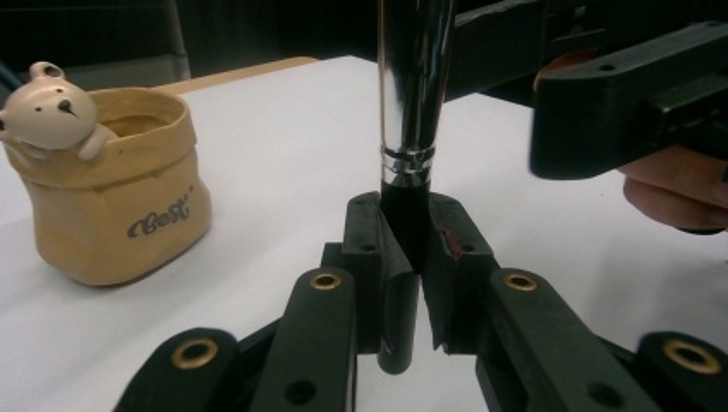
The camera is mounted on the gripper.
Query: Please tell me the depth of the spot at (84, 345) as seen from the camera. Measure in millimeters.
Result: roughly 163 millimeters
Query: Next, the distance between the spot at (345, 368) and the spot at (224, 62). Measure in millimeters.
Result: roughly 2259 millimeters
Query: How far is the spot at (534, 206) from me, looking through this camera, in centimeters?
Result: roughly 28.6 centimeters
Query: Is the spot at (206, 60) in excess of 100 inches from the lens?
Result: no
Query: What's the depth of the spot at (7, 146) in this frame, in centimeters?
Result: roughly 15.6 centimeters
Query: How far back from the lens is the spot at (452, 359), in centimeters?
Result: roughly 17.4 centimeters
